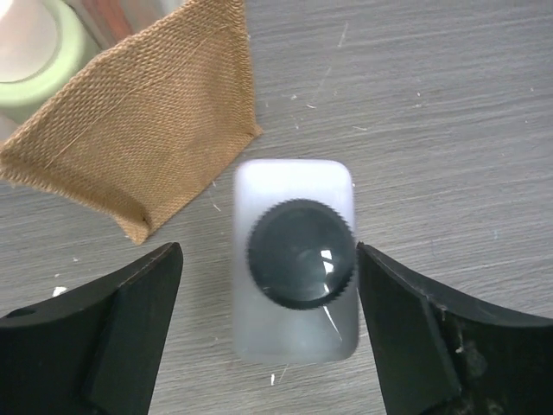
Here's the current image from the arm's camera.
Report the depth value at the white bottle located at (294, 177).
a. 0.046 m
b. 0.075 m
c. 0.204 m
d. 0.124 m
d
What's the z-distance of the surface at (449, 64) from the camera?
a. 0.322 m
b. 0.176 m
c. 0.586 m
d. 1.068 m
a
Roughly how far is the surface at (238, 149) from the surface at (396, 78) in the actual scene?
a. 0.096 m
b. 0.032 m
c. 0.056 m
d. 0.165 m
d
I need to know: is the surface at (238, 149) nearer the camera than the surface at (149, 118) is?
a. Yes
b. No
b
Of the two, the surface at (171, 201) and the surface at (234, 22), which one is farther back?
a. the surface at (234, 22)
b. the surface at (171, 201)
b
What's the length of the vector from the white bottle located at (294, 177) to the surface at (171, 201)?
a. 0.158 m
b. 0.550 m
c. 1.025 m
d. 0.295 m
a
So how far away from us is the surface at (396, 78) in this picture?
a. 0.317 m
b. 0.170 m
a
